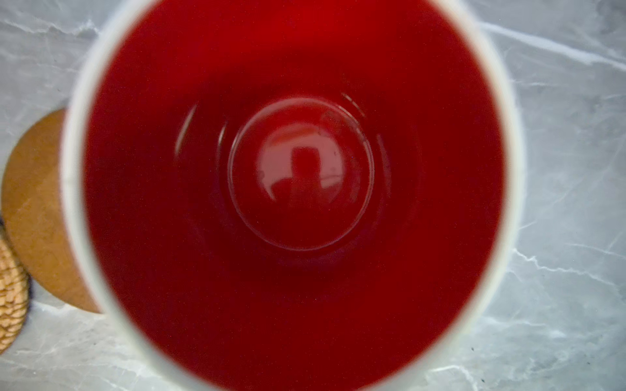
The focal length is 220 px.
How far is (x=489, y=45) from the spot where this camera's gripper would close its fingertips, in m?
0.16

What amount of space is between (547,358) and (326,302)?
0.591 ft

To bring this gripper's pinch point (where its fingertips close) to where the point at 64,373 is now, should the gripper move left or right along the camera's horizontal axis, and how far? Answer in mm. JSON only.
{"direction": "left", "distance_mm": 157}

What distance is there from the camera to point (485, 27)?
4.67 inches

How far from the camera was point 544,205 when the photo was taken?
0.429ft

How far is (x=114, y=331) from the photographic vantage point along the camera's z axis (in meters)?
0.14

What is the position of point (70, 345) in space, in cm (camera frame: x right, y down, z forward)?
(-15.1, 9.4, 14.1)

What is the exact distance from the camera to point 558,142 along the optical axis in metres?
0.13

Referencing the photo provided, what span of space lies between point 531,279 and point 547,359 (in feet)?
0.18

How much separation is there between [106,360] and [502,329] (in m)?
0.26

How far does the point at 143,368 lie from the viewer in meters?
0.14

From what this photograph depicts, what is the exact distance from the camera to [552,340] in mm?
142

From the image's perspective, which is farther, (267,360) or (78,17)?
(78,17)

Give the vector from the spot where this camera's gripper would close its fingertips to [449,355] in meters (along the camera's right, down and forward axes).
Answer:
(0.094, 0.051, 0.048)

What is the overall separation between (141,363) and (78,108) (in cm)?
17.3

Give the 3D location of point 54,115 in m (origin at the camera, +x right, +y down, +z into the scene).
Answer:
(-0.129, -0.036, 0.113)

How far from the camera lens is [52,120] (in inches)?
4.44

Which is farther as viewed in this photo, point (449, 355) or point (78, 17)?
point (449, 355)

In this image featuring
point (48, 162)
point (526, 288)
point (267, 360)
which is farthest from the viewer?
point (526, 288)

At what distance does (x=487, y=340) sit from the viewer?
14.2 cm

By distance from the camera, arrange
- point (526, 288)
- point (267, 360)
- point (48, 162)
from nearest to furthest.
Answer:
point (267, 360) → point (48, 162) → point (526, 288)

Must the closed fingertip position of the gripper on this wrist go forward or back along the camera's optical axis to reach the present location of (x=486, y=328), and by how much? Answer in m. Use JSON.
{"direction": "forward", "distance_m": 0.046}

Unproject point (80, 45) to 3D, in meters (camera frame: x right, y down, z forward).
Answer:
(-0.122, -0.073, 0.119)

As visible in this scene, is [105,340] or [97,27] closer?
[97,27]

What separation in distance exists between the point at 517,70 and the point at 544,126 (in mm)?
34

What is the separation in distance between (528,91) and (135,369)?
287 millimetres

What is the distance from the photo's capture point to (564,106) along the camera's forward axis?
124mm
